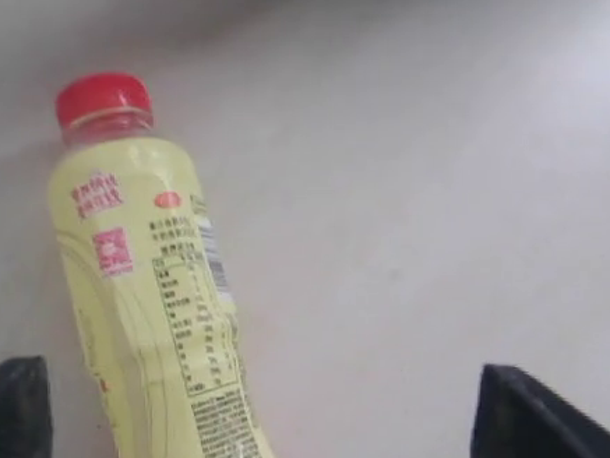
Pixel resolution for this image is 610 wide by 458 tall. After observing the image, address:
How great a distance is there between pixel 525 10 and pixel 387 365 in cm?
21.9

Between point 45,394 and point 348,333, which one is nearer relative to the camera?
point 45,394

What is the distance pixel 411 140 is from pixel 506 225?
65mm

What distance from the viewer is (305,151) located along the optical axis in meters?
0.350

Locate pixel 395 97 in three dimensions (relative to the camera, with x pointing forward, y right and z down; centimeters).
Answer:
(36.9, 4.8, -7.0)

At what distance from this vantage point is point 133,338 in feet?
0.819

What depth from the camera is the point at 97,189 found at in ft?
0.861

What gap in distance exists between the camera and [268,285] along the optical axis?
32.7 centimetres

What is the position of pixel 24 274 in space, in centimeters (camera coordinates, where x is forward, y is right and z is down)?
(30.6, -12.7, 2.1)

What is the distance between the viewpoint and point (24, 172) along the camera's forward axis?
0.319 meters

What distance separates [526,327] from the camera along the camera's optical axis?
13.69 inches

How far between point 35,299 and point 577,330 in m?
0.261

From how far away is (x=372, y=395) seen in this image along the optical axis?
32.2 cm

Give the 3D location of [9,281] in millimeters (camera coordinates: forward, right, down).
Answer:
(304, -133, 24)

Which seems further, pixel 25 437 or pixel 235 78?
pixel 235 78

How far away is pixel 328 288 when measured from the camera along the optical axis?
1.090ft

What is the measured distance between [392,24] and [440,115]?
0.189 ft

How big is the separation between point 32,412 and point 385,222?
257mm

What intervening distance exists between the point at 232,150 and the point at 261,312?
0.271 feet

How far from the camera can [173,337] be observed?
0.824ft
